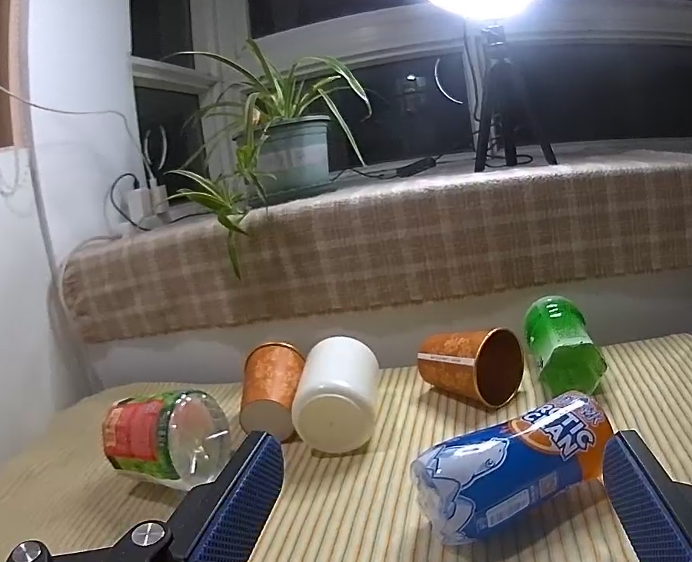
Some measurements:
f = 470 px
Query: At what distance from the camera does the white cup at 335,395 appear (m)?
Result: 0.372 metres.
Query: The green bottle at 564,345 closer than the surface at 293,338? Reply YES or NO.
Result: YES.
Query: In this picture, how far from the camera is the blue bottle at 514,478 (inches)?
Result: 9.6 inches.
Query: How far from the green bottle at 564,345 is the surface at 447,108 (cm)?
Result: 103.4 centimetres.
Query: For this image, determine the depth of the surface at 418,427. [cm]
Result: 40.5 centimetres.
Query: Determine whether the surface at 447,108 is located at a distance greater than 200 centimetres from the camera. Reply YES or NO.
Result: NO.
